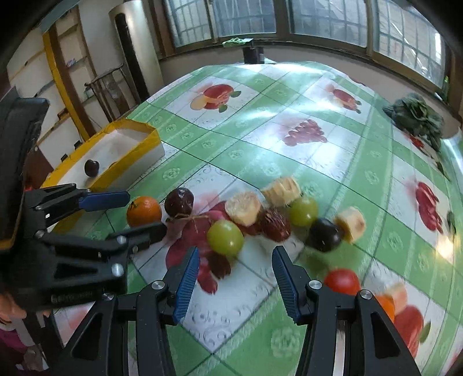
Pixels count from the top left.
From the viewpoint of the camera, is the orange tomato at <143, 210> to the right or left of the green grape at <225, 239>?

left

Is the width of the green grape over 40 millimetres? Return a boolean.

false

